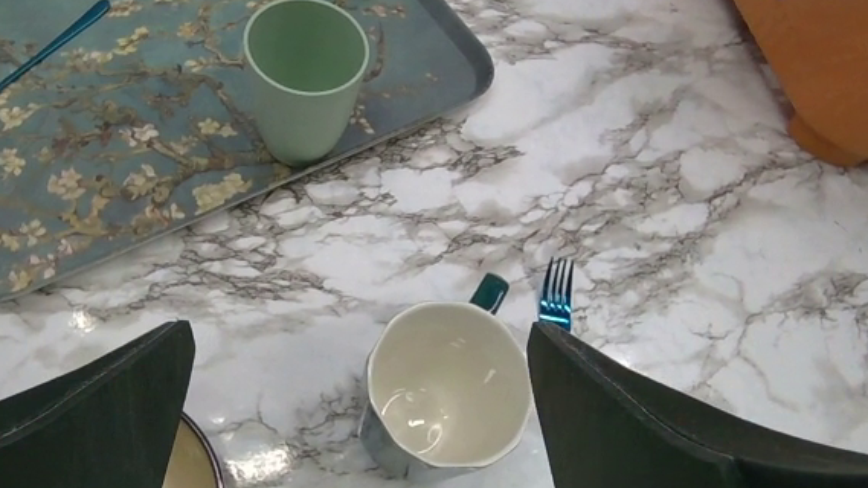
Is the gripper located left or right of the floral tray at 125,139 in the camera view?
right
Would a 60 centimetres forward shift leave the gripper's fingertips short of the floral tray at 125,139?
No
